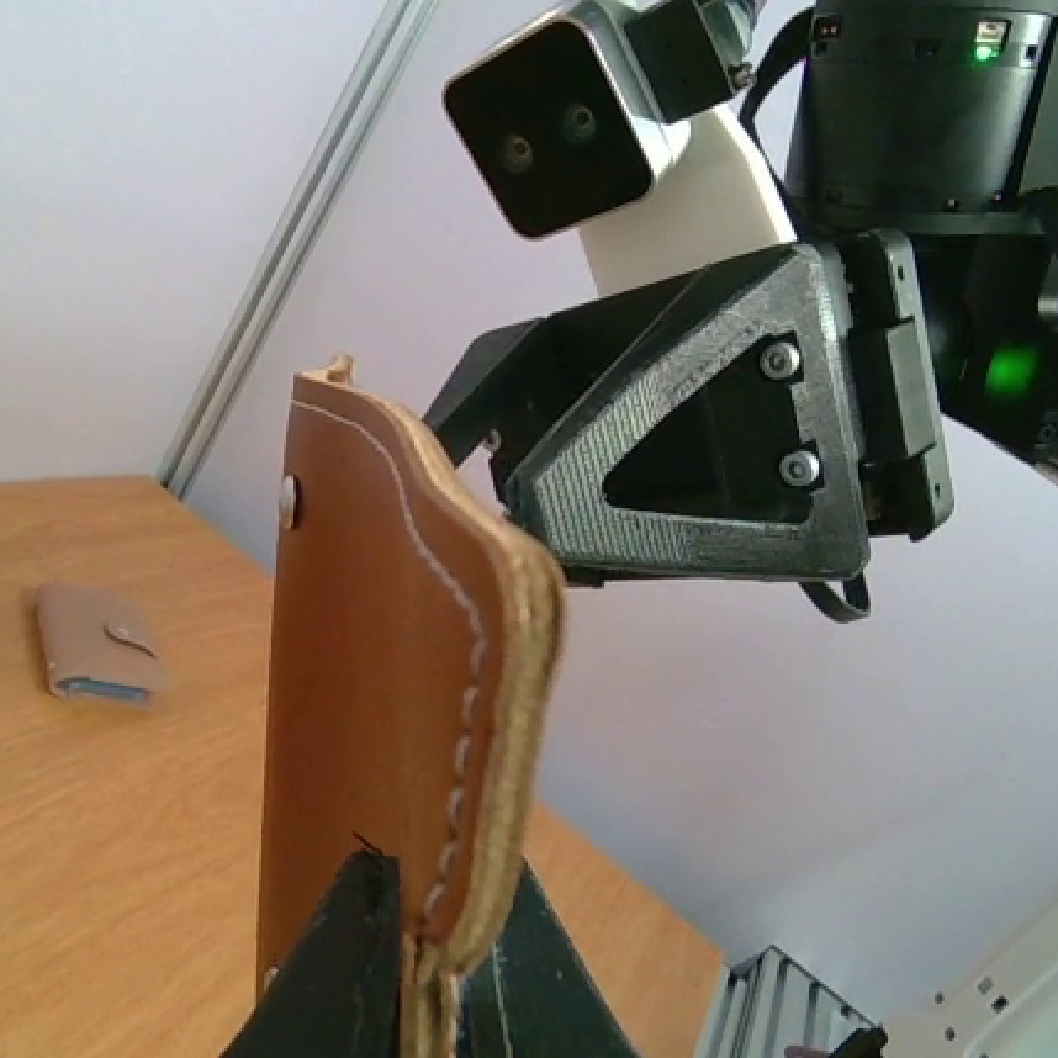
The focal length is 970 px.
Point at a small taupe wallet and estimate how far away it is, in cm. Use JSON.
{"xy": [102, 654], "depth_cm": 65.3}
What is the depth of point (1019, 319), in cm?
25.5
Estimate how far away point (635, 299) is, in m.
0.210
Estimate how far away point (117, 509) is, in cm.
88.6
